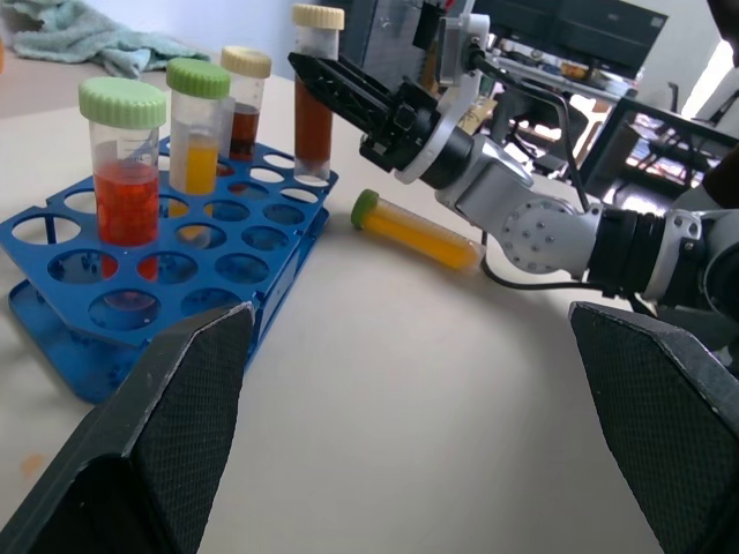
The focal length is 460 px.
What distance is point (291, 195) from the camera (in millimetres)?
333

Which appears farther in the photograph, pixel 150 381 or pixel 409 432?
pixel 409 432

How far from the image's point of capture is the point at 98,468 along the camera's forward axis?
0.055 metres

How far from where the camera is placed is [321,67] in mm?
294

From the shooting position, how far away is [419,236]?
382 mm

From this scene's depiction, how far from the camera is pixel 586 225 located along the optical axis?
1.047 ft

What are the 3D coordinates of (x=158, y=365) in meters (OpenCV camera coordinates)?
(-0.031, 0.013, 0.068)

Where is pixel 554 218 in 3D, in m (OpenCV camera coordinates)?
(0.132, -0.044, 0.323)

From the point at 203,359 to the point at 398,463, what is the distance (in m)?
0.165

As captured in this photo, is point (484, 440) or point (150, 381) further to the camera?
point (484, 440)

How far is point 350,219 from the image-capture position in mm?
408

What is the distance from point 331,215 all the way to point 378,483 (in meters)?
0.253

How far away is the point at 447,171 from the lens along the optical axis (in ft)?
1.092

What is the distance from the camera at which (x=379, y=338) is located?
11.38 inches

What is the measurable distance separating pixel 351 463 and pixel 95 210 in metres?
0.209

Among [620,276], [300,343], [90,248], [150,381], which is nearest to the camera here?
[150,381]

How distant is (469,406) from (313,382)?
90mm
